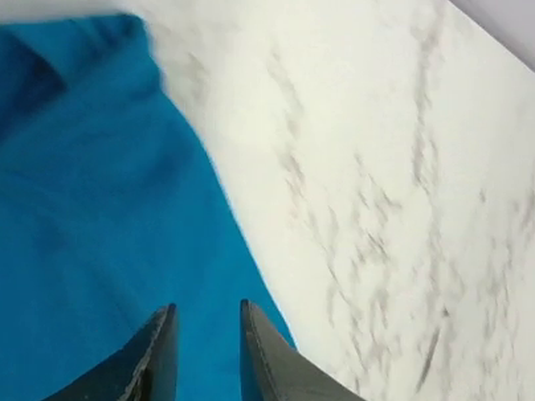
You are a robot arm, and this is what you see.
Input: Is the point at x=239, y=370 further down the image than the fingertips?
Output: yes
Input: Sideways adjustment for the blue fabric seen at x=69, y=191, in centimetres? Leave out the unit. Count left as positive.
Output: +5.1
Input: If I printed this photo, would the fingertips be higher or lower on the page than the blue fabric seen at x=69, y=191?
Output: lower
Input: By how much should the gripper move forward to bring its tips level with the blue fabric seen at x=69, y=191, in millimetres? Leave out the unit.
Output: 59
